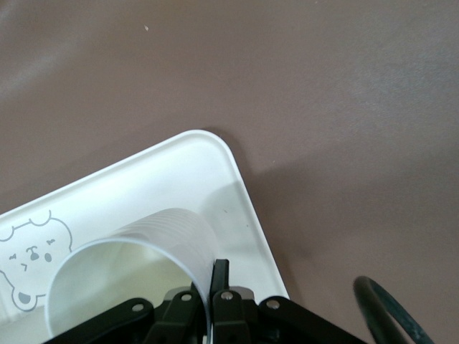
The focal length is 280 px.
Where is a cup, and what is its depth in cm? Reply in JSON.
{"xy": [163, 252], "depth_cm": 11.7}
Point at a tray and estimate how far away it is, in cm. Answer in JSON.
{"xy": [188, 171], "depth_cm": 24.7}
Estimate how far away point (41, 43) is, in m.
0.271
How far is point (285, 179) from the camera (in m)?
0.234
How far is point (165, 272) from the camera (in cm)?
19.1
